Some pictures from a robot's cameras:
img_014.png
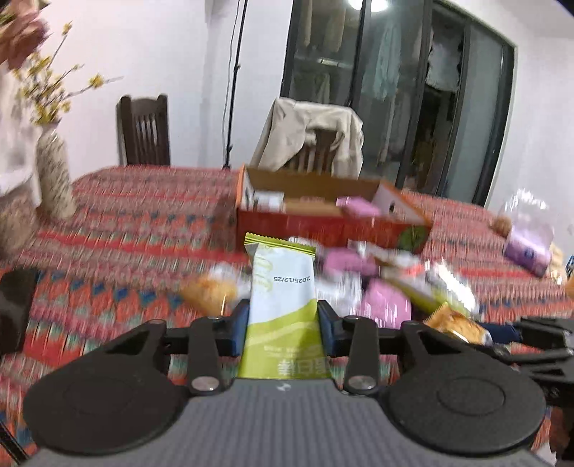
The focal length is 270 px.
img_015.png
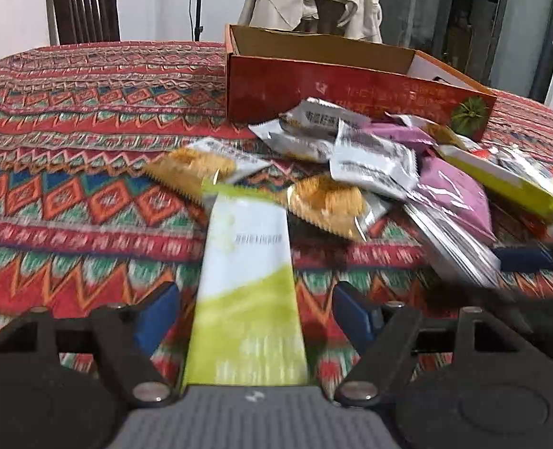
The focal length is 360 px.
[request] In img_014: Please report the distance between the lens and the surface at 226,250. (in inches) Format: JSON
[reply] {"estimate_in": 15.1}
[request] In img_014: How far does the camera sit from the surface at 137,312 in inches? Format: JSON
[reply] {"estimate_in": 9.9}
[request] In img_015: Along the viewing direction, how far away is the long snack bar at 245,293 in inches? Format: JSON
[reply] {"estimate_in": 5.6}
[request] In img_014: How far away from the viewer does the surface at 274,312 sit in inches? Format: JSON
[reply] {"estimate_in": 5.4}
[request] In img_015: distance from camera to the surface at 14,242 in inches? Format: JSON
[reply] {"estimate_in": 7.0}
